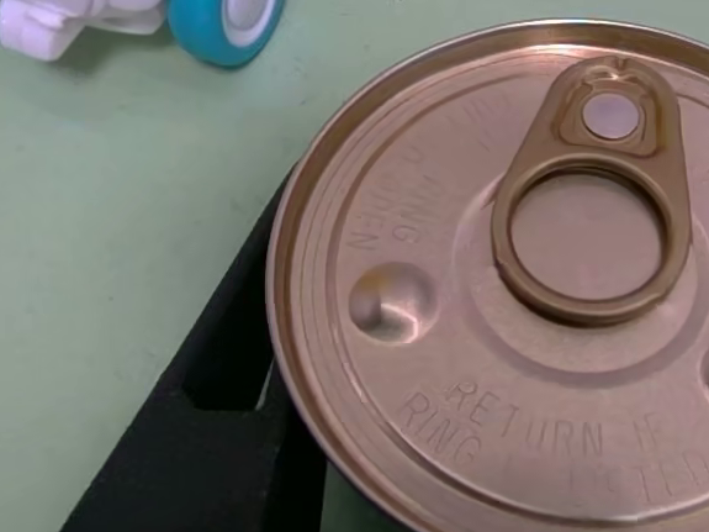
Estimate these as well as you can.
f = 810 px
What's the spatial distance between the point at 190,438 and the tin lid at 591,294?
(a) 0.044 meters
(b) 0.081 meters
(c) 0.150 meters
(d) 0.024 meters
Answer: a
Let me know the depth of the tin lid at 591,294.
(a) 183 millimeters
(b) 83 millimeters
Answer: b
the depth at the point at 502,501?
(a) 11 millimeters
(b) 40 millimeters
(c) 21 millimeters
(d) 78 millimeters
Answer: d
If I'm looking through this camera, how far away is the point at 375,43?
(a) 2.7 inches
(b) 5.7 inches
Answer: b
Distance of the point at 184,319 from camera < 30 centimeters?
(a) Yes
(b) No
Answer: a
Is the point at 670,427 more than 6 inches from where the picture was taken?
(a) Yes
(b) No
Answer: b
